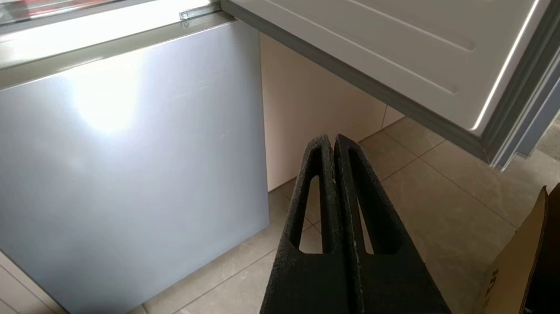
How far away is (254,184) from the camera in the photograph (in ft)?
3.523

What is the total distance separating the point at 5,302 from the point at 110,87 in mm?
645

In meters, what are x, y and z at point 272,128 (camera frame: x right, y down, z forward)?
(-0.024, -0.088, 1.099)

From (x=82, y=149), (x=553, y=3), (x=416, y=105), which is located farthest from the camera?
(x=82, y=149)

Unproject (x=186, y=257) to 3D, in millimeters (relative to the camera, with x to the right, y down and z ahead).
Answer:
(-278, 299, 1080)

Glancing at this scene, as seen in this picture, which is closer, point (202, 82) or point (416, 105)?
point (416, 105)

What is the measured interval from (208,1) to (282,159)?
1.988 ft

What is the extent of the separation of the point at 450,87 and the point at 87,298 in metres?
0.974

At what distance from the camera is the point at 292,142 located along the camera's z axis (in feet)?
3.942

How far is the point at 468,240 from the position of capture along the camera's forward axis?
1.222 m

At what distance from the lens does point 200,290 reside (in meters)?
1.141

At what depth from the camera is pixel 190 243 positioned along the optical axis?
3.446ft

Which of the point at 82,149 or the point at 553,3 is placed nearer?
the point at 553,3

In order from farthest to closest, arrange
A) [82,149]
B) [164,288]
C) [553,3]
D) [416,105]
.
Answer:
[164,288], [82,149], [416,105], [553,3]

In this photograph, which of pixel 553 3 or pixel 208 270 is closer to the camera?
pixel 553 3

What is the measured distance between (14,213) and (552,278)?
139.6cm

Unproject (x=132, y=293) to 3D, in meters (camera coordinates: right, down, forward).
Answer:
(-0.415, 0.385, 1.032)

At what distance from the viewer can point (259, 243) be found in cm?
124.5

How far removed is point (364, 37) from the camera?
481mm

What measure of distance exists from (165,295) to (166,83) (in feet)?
2.367

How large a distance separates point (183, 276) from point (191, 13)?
78.6 centimetres

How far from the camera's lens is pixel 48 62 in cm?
60.9

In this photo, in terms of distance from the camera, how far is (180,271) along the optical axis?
1.107m
